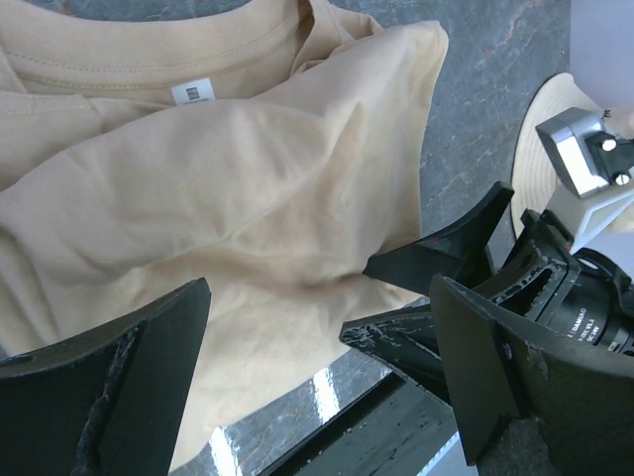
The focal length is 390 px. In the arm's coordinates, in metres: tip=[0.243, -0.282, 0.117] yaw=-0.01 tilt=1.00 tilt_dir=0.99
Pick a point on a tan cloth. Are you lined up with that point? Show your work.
Tan cloth: at (264, 190)
Where the gripper would land if it went straight down: (230, 264)
Gap right in the image ≈ -0.003 m
Gap up in the image ≈ 0.038 m
Image right, in the arm's axes = (cos(yaw), sin(yaw)) = (cos(-0.01), sin(-0.01)) = (1.000, -0.010)
Image up, in the arm's axes = (-sin(yaw), cos(yaw)) = (0.010, 1.000)
Move = gap right × image right + gap up × image up = -0.003 × (1.000, -0.010) + 0.038 × (0.010, 1.000) = (-0.003, 0.038) m
Target = tip + move = (0.243, -0.282) + (-0.003, 0.038) = (0.240, -0.244) m
Length of the move = √((-0.003)² + 0.038²) = 0.038 m
Lined up (within 0.02 m)? 0.038 ≥ 0.02, so no
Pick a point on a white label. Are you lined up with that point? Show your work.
White label: at (196, 91)
Where the gripper would land if it went straight down: (230, 264)
Gap right in the image ≈ -0.004 m
Gap up in the image ≈ 0.095 m
Image right, in the arm's axes = (cos(yaw), sin(yaw)) = (cos(-0.01), sin(-0.01)) = (1.000, -0.010)
Image up, in the arm's axes = (-sin(yaw), cos(yaw)) = (0.010, 1.000)
Move = gap right × image right + gap up × image up = -0.004 × (1.000, -0.010) + 0.095 × (0.010, 1.000) = (-0.003, 0.095) m
Target = tip + move = (0.243, -0.282) + (-0.003, 0.095) = (0.240, -0.187) m
Length of the move = √((-0.003)² + 0.095²) = 0.095 m
Lined up (within 0.02 m)? 0.095 ≥ 0.02, so no
